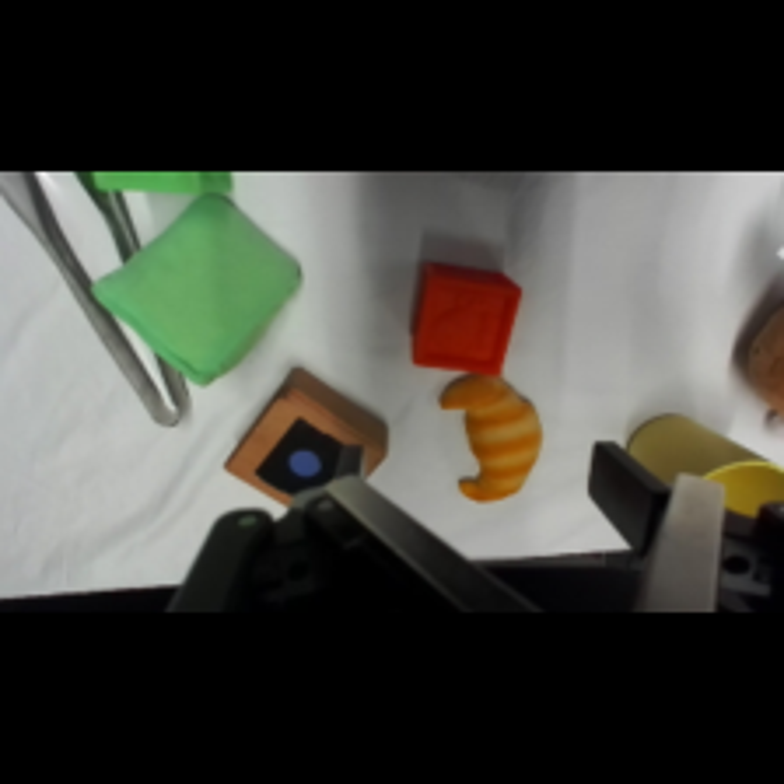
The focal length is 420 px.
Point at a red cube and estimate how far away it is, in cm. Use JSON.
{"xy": [467, 316], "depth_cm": 25.7}
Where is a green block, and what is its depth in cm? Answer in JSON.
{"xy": [201, 295], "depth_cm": 25.3}
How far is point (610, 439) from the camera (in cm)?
34.5
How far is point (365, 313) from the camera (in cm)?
30.5
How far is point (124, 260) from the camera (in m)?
0.275
